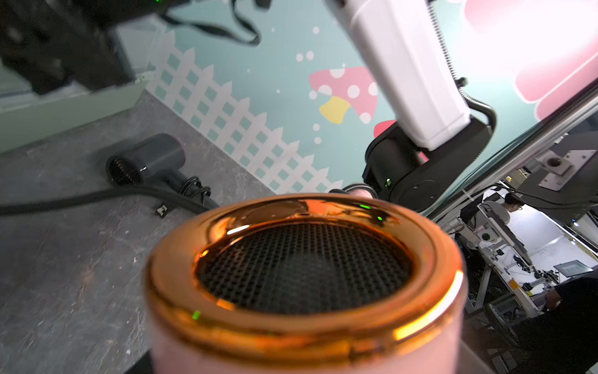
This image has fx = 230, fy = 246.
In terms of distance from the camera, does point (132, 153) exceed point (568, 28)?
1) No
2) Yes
1)
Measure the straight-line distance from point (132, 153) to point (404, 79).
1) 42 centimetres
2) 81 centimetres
1)
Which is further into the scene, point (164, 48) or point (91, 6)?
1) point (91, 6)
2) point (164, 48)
2)
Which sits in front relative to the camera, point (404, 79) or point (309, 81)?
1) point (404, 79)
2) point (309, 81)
1)
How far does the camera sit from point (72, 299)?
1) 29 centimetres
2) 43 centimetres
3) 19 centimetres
1)
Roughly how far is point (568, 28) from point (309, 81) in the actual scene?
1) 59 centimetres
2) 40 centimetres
1)
